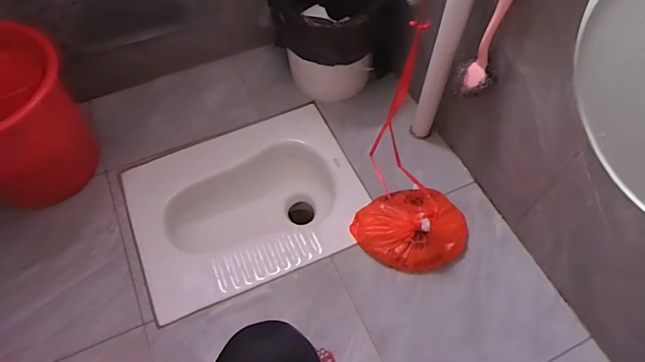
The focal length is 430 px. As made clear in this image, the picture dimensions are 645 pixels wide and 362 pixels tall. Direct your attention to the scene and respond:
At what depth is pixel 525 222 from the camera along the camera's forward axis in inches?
35.62

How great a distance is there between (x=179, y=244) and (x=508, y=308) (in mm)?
733

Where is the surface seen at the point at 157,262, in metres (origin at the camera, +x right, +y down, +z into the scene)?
(-0.365, 0.182, 0.953)

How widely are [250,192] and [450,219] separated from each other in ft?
1.625

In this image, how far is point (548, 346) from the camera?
0.811 meters

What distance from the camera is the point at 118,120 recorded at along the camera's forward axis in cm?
107.5

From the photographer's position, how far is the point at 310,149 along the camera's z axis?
1104 millimetres

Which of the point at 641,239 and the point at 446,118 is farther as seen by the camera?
the point at 446,118

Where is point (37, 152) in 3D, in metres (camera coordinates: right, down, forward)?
(-0.624, -0.062, 0.955)

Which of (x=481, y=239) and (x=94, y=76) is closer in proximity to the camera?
(x=481, y=239)

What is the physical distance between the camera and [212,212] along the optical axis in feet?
3.432

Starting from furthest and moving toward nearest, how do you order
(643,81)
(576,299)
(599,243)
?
(576,299), (599,243), (643,81)

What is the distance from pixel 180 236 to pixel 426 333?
586mm

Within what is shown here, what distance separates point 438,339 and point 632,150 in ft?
1.835

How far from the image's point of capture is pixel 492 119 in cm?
87.9

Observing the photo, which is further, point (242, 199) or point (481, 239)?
point (242, 199)

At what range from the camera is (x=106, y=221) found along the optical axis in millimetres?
961

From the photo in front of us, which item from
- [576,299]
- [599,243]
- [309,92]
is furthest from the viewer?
[309,92]

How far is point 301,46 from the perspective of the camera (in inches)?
38.26

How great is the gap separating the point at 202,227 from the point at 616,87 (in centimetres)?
87.4

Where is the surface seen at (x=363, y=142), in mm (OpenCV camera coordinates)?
(106, -98, 1087)

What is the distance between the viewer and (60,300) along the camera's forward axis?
0.902 meters

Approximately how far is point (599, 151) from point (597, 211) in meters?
0.313
